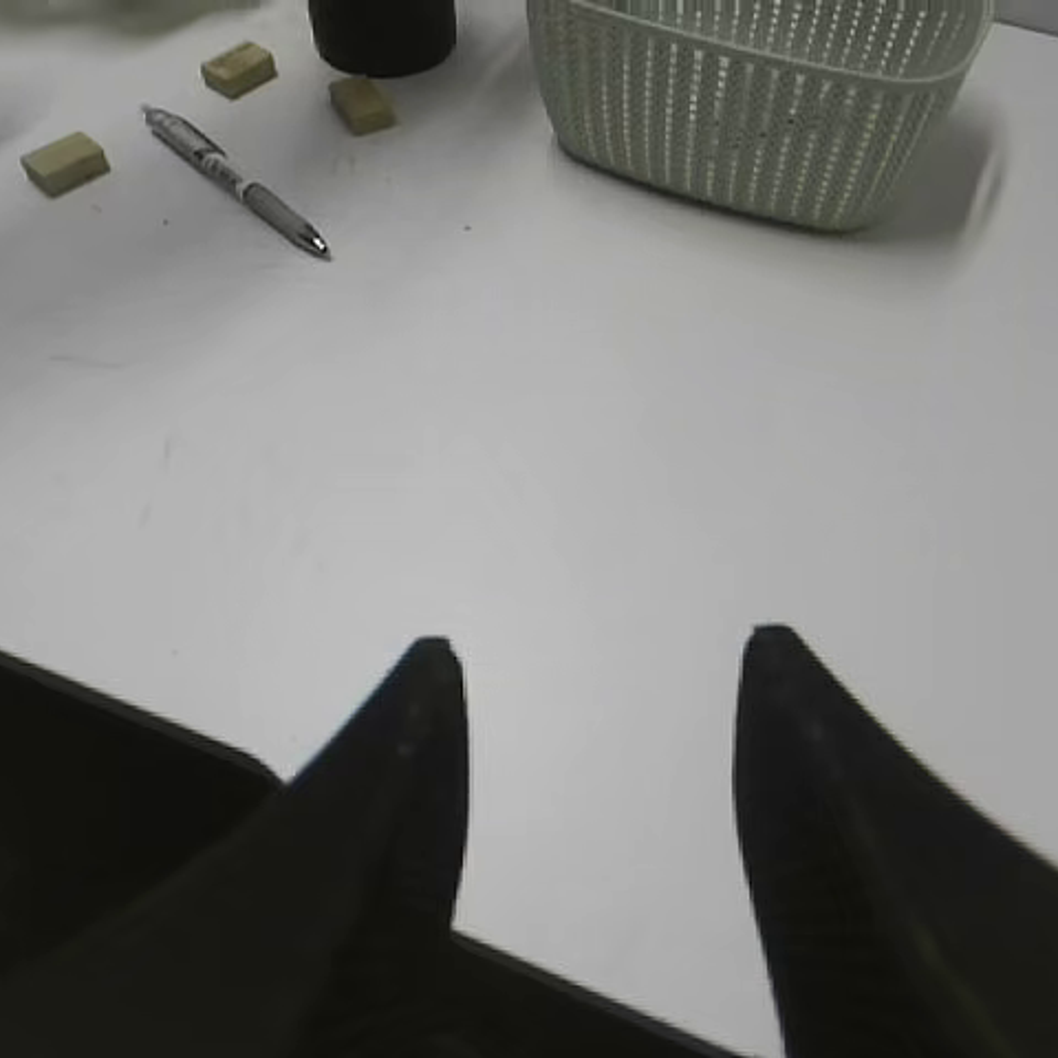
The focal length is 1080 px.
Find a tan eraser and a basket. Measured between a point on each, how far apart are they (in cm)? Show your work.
Tan eraser: pixel (71, 159), depth ≈ 51.7 cm
Basket: pixel (785, 111), depth ≈ 46.9 cm
Difference across the image ≈ 33.1 cm
Depth difference = 51.7 - 46.9 = 4.8 cm
Distance = √(difference across the image² + depth difference²) = √(33.1² + 4.8²) = 33.4 cm
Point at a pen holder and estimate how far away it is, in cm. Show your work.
Location: (375, 38)
Edges: (316, 38), (455, 38)
Span in pixels = 455 - 316 = 139 px
True span ≈ 7.4 cm
Depth = focal length · true span / span in pixels = 1080 · 7.4 / 139 = 57.5 cm
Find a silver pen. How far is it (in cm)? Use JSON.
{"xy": [175, 131], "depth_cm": 53.6}
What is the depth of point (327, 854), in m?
0.077
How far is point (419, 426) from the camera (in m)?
0.440
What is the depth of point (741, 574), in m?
0.402
